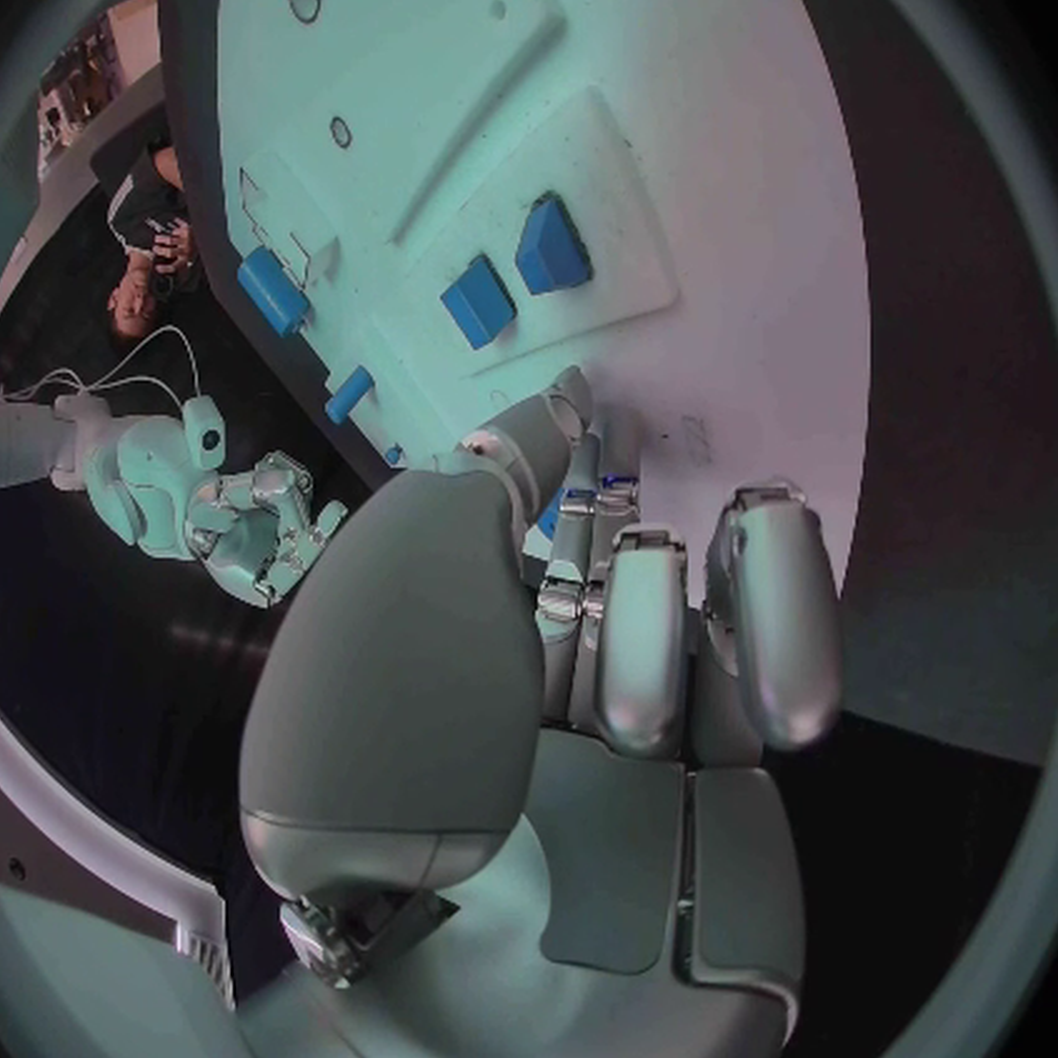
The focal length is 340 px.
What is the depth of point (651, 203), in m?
0.069
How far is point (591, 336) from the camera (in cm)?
11.8
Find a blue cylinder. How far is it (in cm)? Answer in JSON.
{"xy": [261, 276], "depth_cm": 19.9}
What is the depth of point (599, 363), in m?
0.125
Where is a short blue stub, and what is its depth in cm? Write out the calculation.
Location: (478, 303)
Edge pixels: (462, 276), (498, 333)
Size in the image = sqrt((498 - 462)^2 + (333 - 276)^2) = 67 px
Physical size: about 2.1 cm
Distance = focal length * physical size / size in the image = 340 * 2.1 / 67 = 10.7 cm
